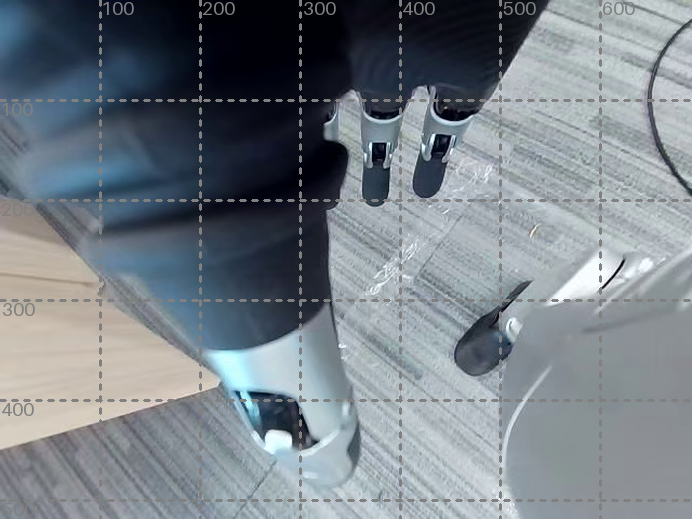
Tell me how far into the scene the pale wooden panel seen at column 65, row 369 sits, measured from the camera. 43.9 centimetres.
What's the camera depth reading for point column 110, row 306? 70.2 centimetres.
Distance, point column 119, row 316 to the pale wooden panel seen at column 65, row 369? 24.7 centimetres.
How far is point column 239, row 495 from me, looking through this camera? 63.4 centimetres.
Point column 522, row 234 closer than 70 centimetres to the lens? Yes.
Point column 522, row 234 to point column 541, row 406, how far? 45.0 centimetres.
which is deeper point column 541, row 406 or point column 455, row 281 Point column 455, row 281.
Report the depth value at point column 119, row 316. 66.9 centimetres.
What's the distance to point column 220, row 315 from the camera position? 5.1 centimetres.
